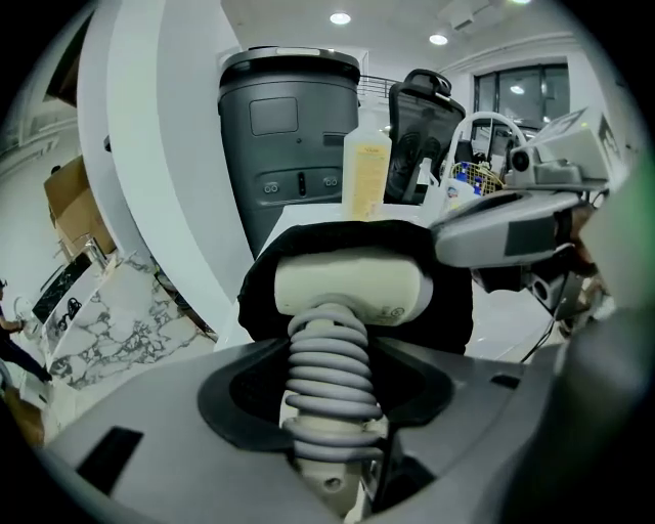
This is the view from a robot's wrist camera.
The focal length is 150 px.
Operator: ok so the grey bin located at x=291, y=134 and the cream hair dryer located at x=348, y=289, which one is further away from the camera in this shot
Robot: The grey bin.
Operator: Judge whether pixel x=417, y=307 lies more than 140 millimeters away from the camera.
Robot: No.
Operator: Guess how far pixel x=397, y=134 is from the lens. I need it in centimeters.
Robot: 62.2 centimeters.
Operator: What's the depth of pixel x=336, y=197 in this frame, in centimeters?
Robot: 61.1 centimeters.
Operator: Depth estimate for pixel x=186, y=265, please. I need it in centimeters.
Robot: 34.7 centimeters.
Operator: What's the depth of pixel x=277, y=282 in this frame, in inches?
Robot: 3.8 inches.
